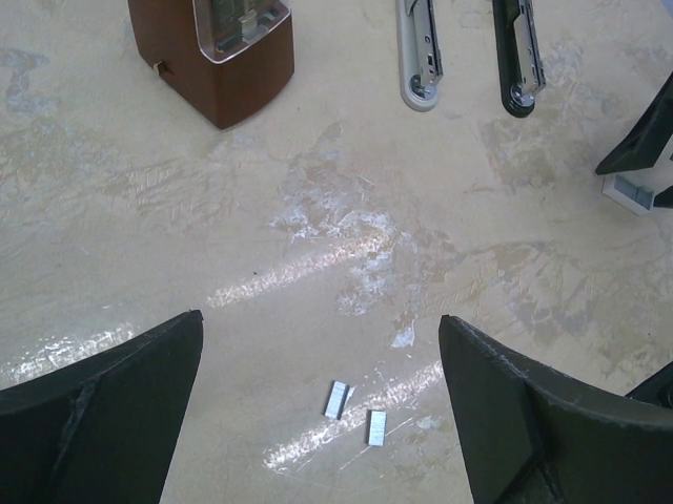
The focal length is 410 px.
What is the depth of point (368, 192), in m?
0.361
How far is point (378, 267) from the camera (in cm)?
34.6
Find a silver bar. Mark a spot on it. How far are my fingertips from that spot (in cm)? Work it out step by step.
Where the fingertips would meet: pixel (320, 323), depth ≈ 14.8 cm
Silver bar: pixel (376, 417), depth ≈ 31.2 cm
Ahead = object depth - fingertip depth = 31.2 - 14.8 = 16.4 cm
Right of the fingertips ≈ 3.4 cm
Down from the fingertips ≈ 9.9 cm
Straight-line distance = sqrt(ahead^2 + right^2 + down^2) = sqrt(16.4^2 + 3.4^2 + 9.9^2) = 19.5 cm
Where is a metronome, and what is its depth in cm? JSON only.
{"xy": [223, 53], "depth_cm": 27.9}
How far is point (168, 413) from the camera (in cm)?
11.8
